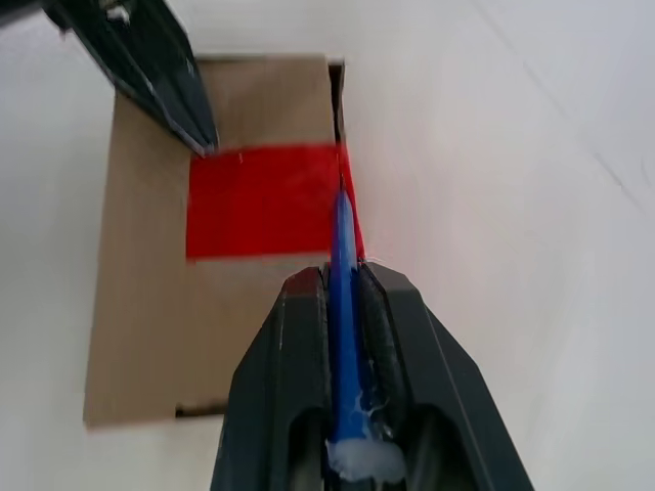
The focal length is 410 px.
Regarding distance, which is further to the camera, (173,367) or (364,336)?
(173,367)

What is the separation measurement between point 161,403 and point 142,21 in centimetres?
11.9

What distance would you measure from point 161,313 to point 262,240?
39 mm

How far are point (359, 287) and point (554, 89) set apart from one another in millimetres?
234

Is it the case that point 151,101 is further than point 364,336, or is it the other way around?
point 151,101

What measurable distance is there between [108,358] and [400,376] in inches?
3.87

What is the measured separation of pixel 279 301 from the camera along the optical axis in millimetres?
74

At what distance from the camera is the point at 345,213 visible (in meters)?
0.129

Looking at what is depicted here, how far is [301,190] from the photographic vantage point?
14.1cm

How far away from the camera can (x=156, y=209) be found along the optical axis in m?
0.138

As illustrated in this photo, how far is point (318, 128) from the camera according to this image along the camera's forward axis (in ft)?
0.490

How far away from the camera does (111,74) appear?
4.99 inches

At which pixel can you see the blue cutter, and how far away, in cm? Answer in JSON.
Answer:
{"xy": [344, 256], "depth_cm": 9.3}

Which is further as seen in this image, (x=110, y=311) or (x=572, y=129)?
(x=572, y=129)

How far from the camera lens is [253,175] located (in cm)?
14.2

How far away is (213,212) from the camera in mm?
138

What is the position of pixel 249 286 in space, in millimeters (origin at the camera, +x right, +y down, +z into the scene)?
(-23, 13, 130)

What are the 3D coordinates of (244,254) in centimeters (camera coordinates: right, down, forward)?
(-2.6, 0.3, 13.4)

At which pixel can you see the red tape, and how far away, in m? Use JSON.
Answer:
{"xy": [262, 199], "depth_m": 0.140}
